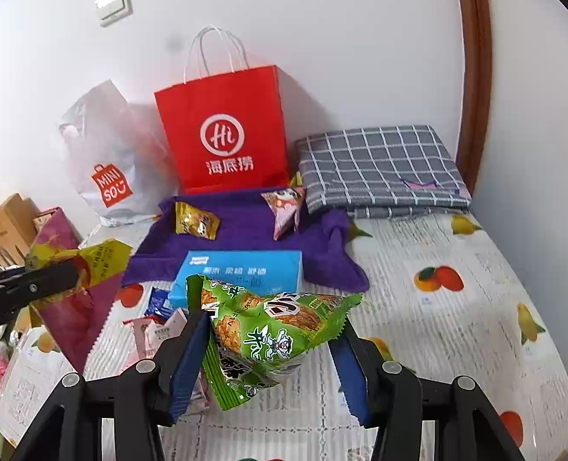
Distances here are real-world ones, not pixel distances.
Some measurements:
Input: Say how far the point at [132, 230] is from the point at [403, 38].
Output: Best guess: 0.740 meters.
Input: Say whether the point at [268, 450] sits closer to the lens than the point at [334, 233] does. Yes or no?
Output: yes
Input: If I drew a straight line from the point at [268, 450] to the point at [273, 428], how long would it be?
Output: About 0.025 meters apart.
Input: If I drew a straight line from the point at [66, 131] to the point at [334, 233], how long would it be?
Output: Roughly 0.555 meters in a straight line.
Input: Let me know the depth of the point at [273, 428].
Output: 0.204 meters from the camera.
